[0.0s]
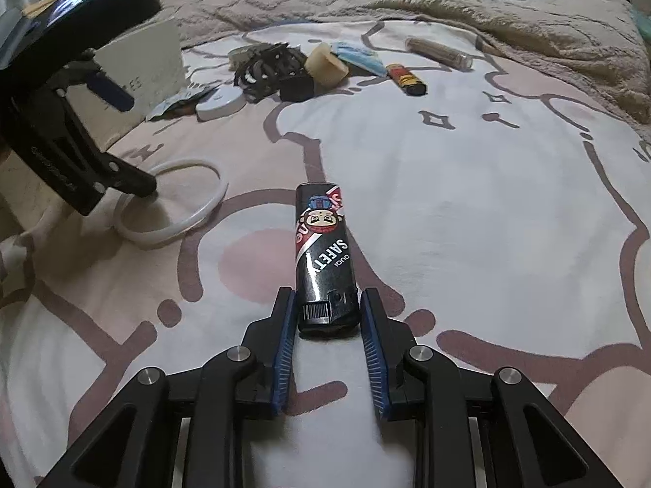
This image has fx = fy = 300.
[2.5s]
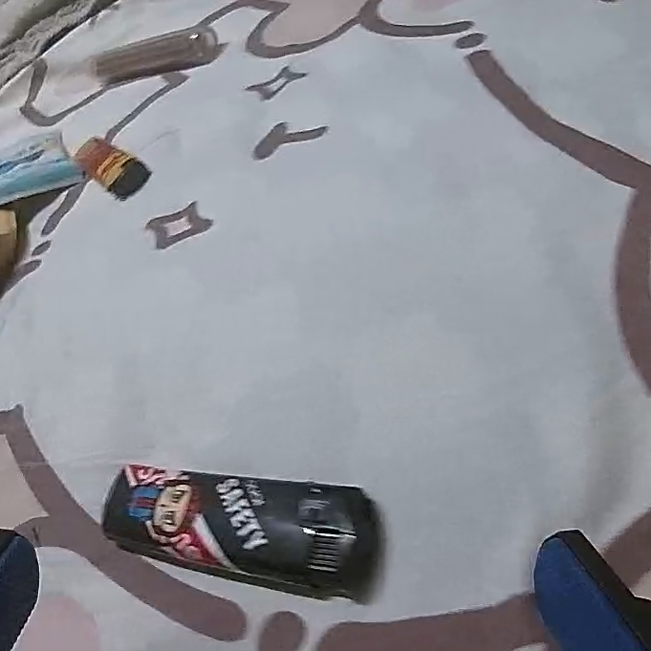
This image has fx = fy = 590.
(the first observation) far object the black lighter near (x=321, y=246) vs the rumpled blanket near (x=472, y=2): the rumpled blanket
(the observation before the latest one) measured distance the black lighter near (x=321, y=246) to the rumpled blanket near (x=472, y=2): 52 cm
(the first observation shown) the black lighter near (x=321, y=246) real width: 2 cm
